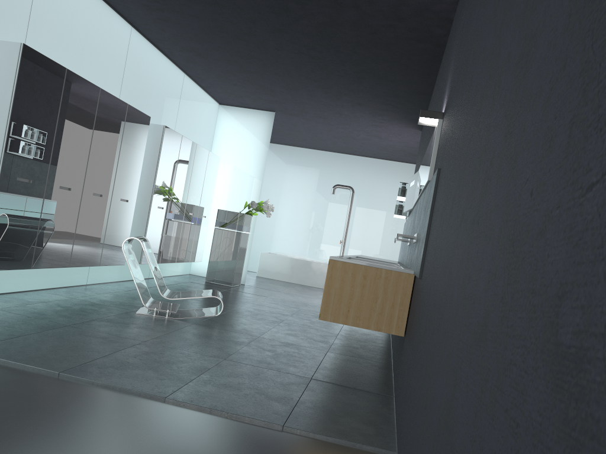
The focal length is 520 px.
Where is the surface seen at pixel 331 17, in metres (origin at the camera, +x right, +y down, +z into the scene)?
(0.33, -2.57, 6.10)

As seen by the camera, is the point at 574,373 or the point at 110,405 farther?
the point at 110,405

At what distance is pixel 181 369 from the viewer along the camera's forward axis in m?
4.18

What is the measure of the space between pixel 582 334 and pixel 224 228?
33.0ft

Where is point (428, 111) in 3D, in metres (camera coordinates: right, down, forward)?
(1.08, -1.10, 4.52)

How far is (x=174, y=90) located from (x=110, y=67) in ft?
6.84

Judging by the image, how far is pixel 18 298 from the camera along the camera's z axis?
5771mm

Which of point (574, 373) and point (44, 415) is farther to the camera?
point (44, 415)

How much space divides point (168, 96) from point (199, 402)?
22.2 ft

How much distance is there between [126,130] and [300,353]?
3.91m

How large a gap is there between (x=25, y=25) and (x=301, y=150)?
996 cm

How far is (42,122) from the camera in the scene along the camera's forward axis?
5.45m

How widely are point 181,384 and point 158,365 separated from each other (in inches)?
18.3

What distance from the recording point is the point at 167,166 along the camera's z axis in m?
8.53

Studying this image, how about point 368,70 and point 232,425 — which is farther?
point 368,70

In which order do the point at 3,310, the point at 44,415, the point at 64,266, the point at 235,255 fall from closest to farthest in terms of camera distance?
the point at 44,415, the point at 3,310, the point at 64,266, the point at 235,255

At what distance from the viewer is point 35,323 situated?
481 cm

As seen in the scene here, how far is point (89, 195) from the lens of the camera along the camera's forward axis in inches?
257

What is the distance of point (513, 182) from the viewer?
50.4 inches

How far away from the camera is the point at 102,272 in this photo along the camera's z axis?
25.9 feet

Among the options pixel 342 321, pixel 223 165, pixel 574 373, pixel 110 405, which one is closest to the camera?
pixel 574 373

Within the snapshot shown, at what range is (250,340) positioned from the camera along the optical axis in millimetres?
5704

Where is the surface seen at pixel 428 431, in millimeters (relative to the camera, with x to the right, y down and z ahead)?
(480, 740, 2010)
